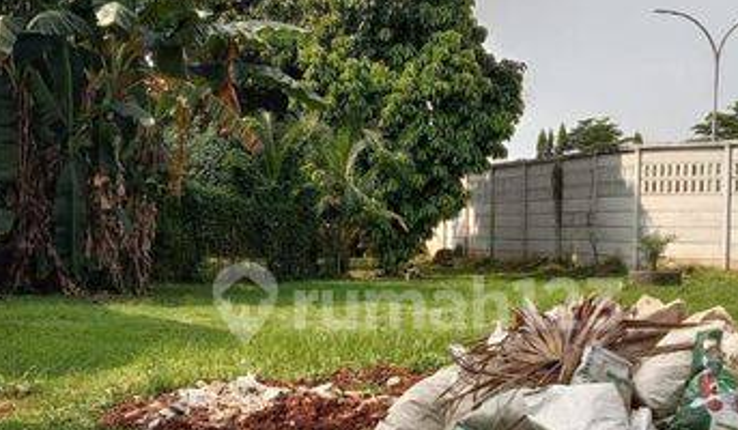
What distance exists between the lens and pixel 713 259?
21.1 meters

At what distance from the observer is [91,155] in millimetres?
16039

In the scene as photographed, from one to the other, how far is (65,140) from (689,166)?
11.3 meters

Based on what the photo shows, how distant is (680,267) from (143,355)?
13.8m

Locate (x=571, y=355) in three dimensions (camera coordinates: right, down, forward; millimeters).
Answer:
(962, 669, 5666)

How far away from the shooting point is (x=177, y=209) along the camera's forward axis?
64.8ft

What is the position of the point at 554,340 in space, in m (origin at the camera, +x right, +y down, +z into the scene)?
(0.91, 0.61, 5.84)

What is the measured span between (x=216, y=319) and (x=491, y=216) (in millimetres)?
16276

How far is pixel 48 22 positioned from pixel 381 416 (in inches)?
361

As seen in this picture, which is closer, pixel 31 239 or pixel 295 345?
pixel 295 345

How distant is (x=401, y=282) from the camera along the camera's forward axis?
20792 millimetres

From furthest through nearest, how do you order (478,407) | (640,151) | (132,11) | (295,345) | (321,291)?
1. (640,151)
2. (321,291)
3. (132,11)
4. (295,345)
5. (478,407)

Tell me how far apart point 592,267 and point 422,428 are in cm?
1764

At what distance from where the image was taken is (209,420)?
6.73m

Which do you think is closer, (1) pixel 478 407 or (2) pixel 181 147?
(1) pixel 478 407

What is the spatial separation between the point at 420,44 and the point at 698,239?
264 inches

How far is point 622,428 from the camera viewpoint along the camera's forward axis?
4730 millimetres

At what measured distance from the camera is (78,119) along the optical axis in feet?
51.3

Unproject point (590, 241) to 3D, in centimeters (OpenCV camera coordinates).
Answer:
(438, 53, 2366)

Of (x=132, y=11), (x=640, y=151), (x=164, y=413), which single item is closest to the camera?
(x=164, y=413)

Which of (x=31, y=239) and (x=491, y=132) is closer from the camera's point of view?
(x=31, y=239)

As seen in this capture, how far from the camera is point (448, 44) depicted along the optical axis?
23.4 meters

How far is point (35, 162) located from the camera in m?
15.8
